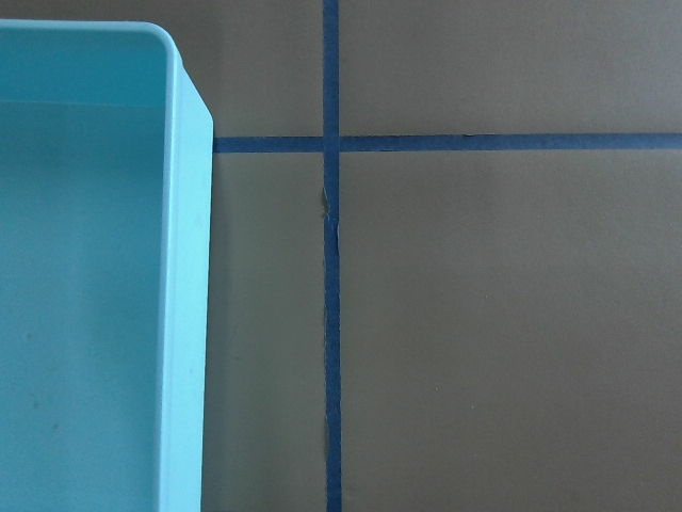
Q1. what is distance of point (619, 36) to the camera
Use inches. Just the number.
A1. 12.8

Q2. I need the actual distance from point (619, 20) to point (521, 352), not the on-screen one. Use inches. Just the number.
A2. 9.0

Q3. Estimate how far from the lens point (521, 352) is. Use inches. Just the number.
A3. 12.9

